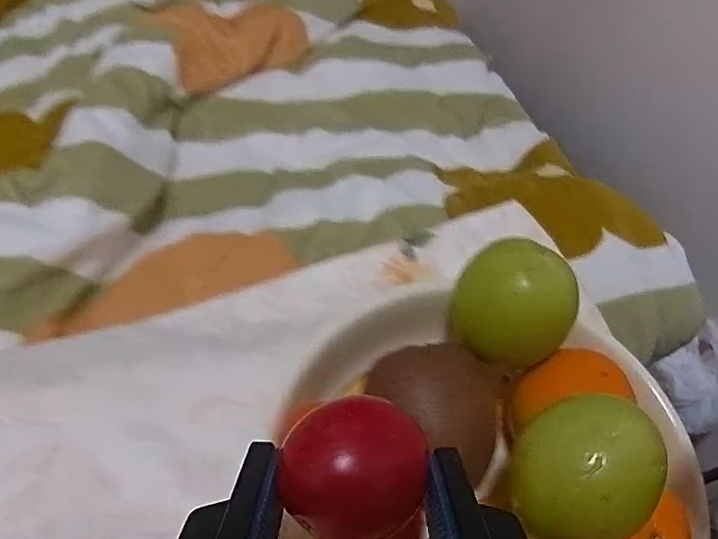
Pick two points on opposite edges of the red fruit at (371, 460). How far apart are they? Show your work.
Actual span ~ 3.1 cm
Edge pixels: (315, 537), (406, 414)
Span in pixels = sqrt((406 - 315)**2 + (537 - 414)**2) = 153 px
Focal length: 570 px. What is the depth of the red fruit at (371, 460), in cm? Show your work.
Depth = focal length * actual span / span in pixels = 570 * 3.1 / 153 = 11.5 cm
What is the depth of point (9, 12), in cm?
69.2
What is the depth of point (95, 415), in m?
0.220
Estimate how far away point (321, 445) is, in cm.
10.8
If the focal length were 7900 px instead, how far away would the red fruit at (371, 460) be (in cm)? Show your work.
Depth = focal length * actual span / span in pixels = 7900 * 3.1 / 153 = 160.1 cm
